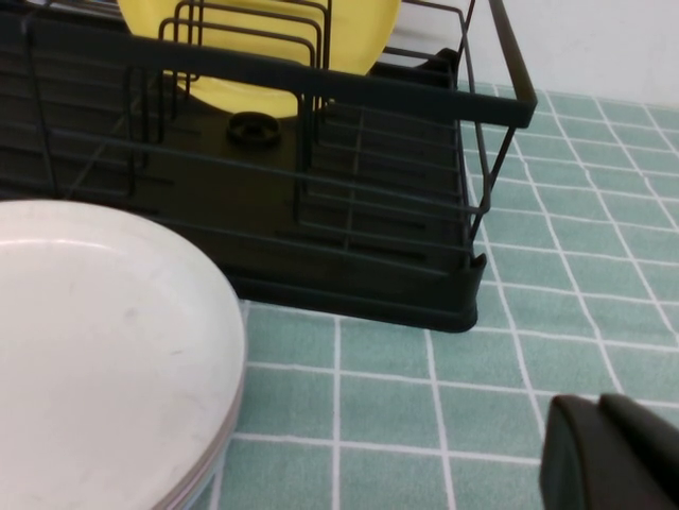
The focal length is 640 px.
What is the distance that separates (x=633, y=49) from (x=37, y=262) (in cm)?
54.3

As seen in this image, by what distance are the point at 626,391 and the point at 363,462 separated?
150mm

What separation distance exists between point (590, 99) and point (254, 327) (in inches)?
17.31

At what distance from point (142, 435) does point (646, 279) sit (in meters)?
0.320

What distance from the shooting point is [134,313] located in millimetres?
290

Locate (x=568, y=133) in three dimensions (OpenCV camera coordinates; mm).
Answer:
(202, -110, 551)

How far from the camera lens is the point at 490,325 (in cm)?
35.6

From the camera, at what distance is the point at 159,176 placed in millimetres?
400

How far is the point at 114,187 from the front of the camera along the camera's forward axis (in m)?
0.383

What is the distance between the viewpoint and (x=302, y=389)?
0.997 feet

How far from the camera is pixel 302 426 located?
11.36 inches

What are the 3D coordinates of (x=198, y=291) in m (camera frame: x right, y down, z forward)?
(-0.059, 0.013, 0.288)

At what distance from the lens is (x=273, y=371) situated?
310 millimetres

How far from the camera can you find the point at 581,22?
0.579 metres

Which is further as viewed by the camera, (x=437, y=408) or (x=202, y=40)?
(x=202, y=40)

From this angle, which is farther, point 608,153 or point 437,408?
point 608,153

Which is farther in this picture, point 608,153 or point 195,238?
point 608,153

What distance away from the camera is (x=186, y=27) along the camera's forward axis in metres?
0.444

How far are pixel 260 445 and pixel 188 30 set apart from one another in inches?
11.73

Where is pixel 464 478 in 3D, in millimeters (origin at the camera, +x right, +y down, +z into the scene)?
(58, 94, 281)

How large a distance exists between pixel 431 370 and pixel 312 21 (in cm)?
26.0
